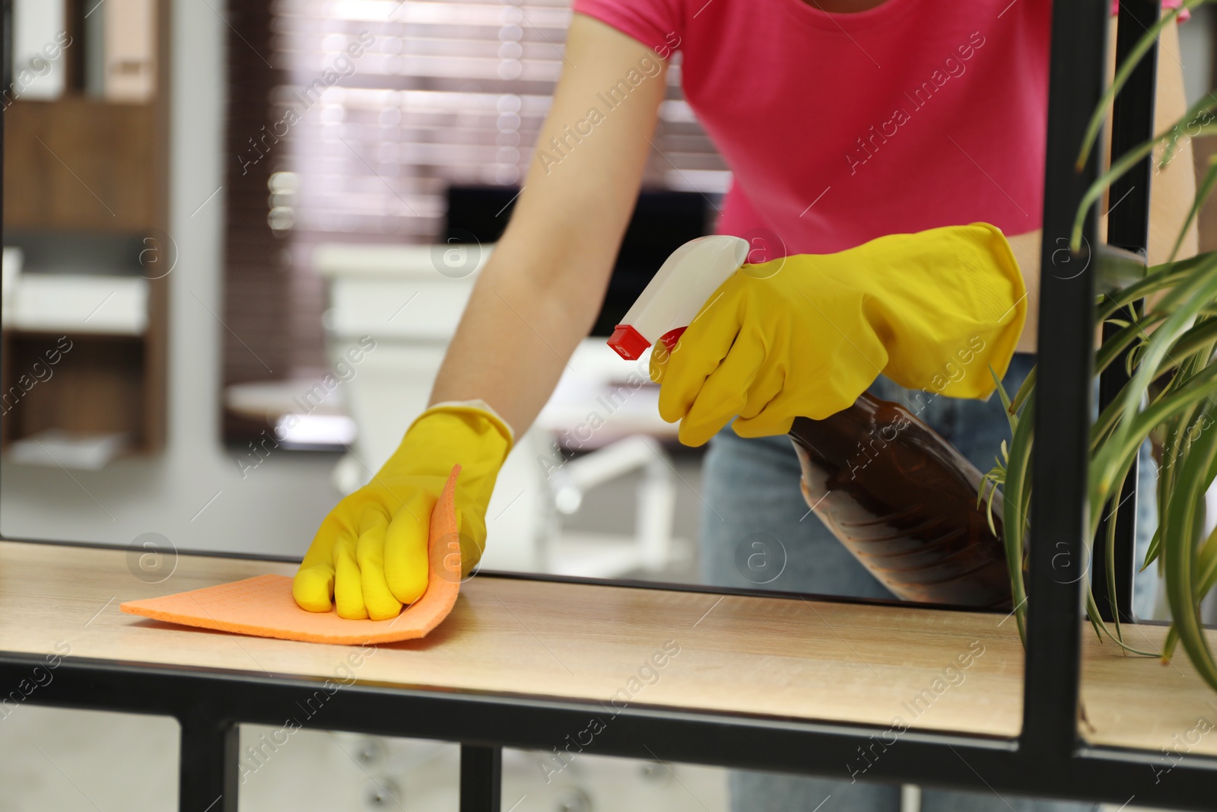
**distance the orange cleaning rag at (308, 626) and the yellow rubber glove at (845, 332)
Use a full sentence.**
The 3D distance between the orange cleaning rag at (308, 626) and the yellow rubber glove at (845, 332) comes to 0.330 metres.

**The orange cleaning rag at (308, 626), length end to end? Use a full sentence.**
The estimated length of the orange cleaning rag at (308, 626) is 0.176 metres.

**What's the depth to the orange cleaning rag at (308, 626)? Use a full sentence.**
From the viewpoint of this photo, the orange cleaning rag at (308, 626) is 0.724 metres away.

